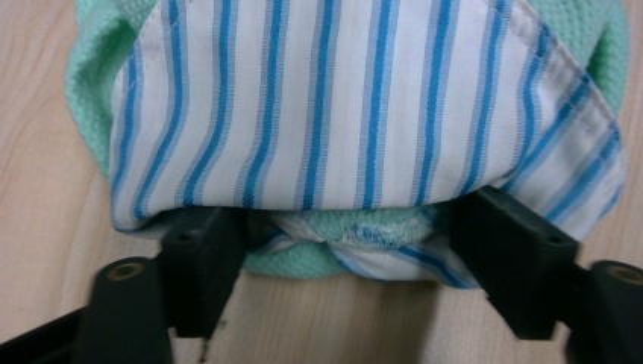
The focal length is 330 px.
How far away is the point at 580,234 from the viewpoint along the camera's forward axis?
83 mm

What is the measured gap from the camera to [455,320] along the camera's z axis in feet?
0.350

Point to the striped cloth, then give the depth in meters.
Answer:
(364, 106), 0.074 meters

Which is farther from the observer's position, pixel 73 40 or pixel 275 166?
pixel 73 40

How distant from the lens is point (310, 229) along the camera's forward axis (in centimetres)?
8.4

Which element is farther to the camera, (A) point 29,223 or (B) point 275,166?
(A) point 29,223

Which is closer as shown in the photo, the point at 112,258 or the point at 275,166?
the point at 275,166

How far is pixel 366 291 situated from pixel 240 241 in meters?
0.047

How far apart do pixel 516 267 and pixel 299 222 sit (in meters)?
0.050

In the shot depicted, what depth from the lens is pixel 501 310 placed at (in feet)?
0.240

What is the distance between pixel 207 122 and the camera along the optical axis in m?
0.079

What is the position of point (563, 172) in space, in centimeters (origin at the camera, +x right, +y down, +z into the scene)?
(5.9, -0.2, 8.0)

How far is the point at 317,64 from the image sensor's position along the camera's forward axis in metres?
0.074

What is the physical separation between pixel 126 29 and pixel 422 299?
11.9 centimetres

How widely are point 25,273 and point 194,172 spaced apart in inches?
3.19

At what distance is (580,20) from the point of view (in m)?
0.079

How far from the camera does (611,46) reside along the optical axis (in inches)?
3.39

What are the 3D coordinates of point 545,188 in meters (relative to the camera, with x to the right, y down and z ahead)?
(0.055, 0.002, 0.081)
